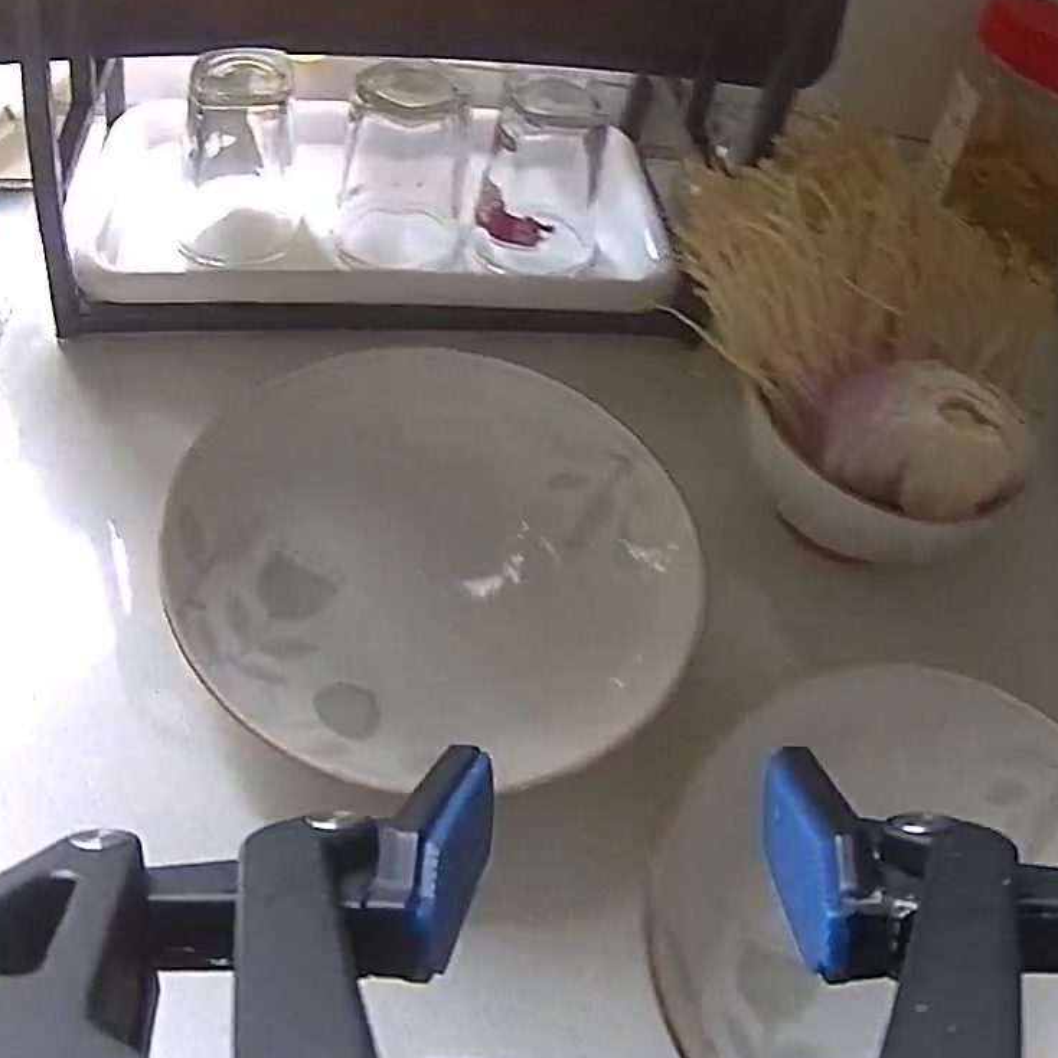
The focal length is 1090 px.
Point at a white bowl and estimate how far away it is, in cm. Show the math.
Position in the image: (855, 521)
Opposite edges: (751, 454), (969, 544)
Size in pixels = √((969 − 751)² + (544 − 454)²) = 236 px
Physical size ≈ 8.9 cm
Distance = focal length × physical size ÷ size in pixels = 1090 × 8.9 ÷ 236 = 41.1 cm
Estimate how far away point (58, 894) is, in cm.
8.4
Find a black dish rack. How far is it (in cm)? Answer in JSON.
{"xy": [41, 157], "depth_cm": 34.7}
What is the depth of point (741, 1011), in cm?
30.8
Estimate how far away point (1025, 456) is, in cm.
37.9
